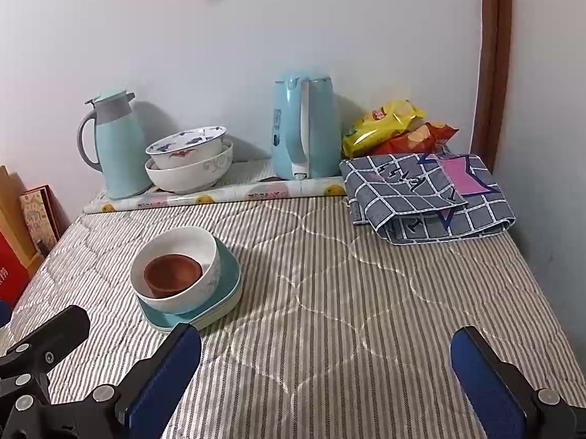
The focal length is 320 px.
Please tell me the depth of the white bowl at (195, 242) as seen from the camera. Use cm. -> 39.1
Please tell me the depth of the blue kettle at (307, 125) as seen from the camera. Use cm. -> 54.6
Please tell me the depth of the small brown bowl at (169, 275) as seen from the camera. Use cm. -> 35.6
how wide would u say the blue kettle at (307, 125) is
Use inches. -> 5.1
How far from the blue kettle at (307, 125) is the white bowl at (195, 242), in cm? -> 29.3
